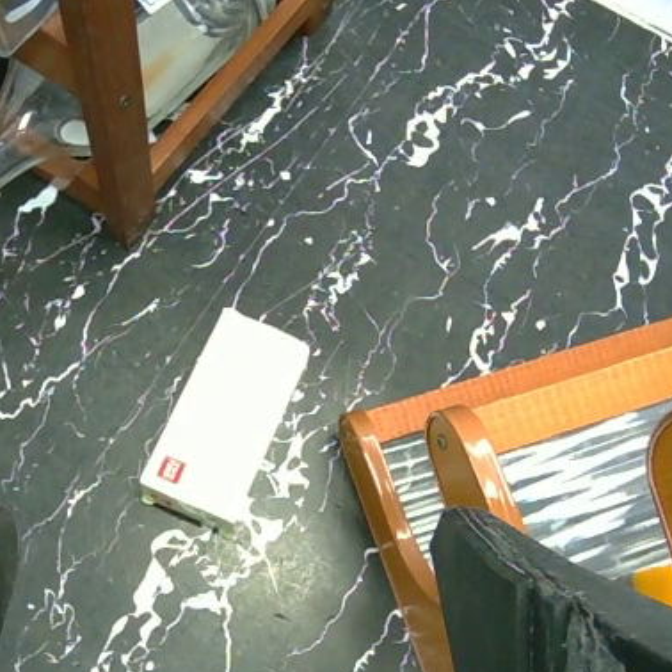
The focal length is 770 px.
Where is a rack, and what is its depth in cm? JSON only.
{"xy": [80, 50], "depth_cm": 32.4}
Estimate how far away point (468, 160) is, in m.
0.516
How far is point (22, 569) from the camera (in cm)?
42.3
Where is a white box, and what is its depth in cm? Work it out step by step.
Position in the image: (248, 370)
Endpoints: (185, 514), (270, 326)
Span in pixels = √((270 − 185)² + (514 − 326)²) = 206 px
Actual span ≈ 11.4 cm
Depth = focal length × actual span ÷ span in pixels = 770 × 11.4 ÷ 206 = 42.6 cm
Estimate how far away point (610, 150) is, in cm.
52.7
